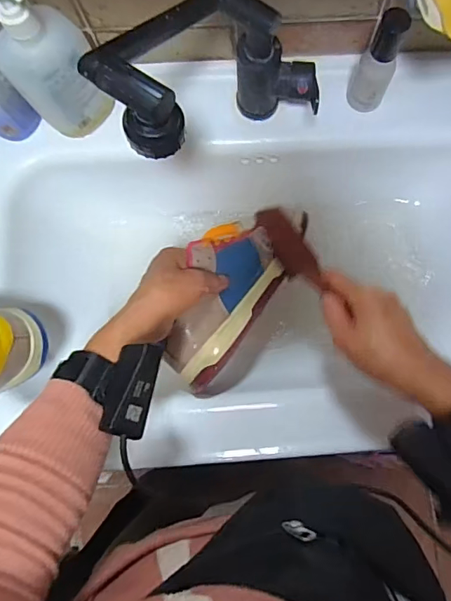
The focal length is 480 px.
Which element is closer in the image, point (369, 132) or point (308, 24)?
point (308, 24)

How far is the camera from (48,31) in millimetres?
454

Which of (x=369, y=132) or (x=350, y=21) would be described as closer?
(x=350, y=21)

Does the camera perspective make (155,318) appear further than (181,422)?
No

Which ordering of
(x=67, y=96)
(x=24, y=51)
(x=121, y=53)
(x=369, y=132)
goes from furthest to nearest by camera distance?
(x=369, y=132)
(x=67, y=96)
(x=24, y=51)
(x=121, y=53)

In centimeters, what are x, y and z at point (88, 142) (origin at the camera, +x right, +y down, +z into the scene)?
(-17.0, -20.7, 61.5)

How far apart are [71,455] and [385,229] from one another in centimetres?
49.8

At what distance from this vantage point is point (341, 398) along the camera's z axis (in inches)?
21.07

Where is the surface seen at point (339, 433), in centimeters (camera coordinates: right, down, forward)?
(12.4, 13.6, 50.8)

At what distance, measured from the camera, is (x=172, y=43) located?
54.9cm

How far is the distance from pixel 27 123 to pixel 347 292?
16.25 inches

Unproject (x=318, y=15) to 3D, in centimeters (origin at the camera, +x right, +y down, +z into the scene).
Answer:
(10.8, -32.9, 51.4)

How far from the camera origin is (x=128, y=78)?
337 mm

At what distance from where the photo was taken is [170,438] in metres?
0.529

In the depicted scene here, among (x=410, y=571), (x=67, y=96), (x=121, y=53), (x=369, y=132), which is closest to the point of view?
(x=121, y=53)

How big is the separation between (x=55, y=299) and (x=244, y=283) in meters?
0.250

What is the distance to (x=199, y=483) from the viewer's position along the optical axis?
2.247 ft

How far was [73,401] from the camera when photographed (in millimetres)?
394

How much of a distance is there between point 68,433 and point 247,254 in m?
0.283

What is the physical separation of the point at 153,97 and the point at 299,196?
396mm

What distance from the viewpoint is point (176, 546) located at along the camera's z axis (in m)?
0.441

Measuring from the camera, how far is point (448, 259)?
0.615 m

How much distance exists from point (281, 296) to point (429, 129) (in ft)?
0.960
